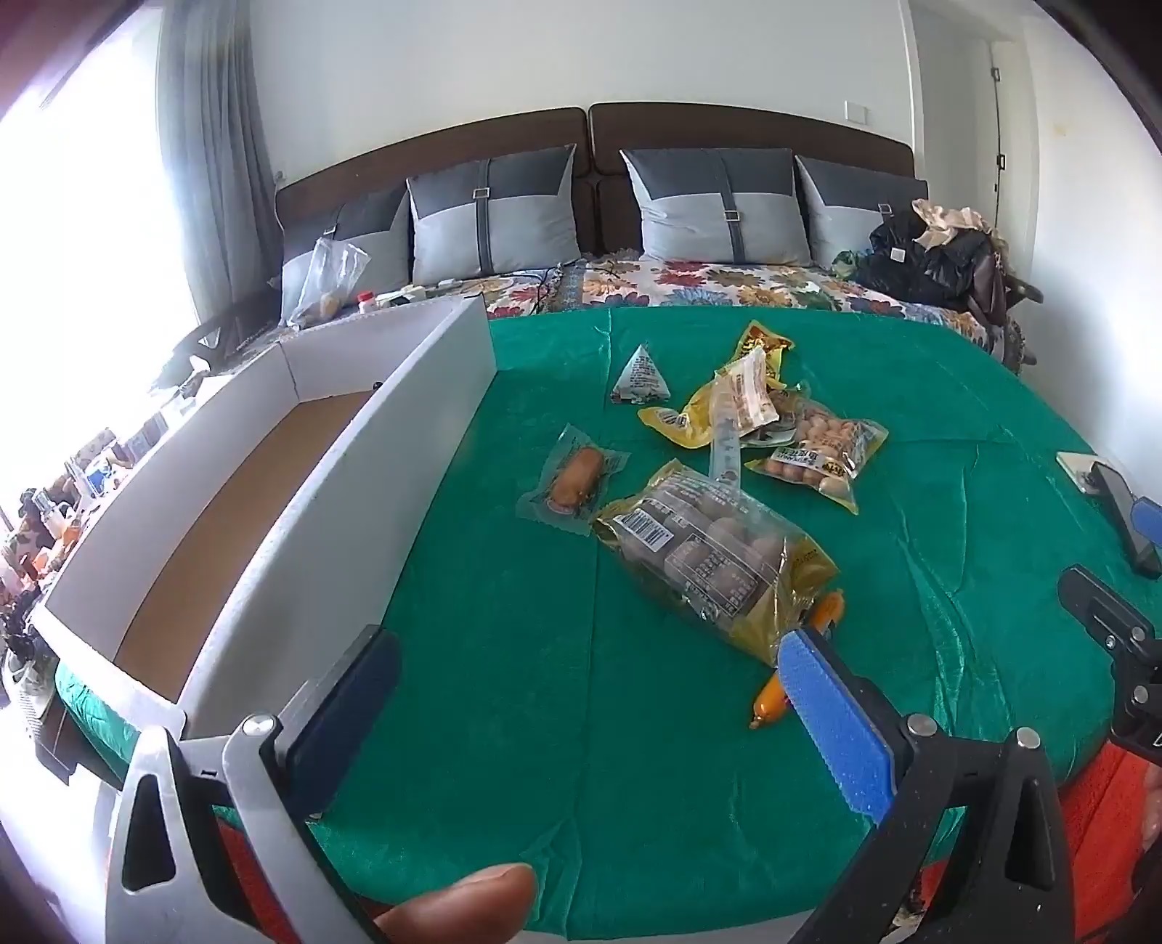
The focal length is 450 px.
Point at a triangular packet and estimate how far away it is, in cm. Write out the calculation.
Position in the image: (640, 375)
Opposite edges: (610, 395), (658, 370)
Span in pixels = √((658 − 610)² + (395 − 370)²) = 54 px
Real span ≈ 5.3 cm
Depth = focal length × real span ÷ span in pixels = 450 × 5.3 ÷ 54 = 44.2 cm
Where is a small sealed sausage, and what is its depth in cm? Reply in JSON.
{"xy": [574, 480], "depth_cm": 32.4}
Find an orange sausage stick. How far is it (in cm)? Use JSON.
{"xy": [770, 701], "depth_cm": 18.9}
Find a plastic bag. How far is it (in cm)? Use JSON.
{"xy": [330, 279], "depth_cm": 120.4}
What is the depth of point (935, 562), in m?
0.244
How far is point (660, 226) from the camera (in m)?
1.188
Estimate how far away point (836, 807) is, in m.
0.149
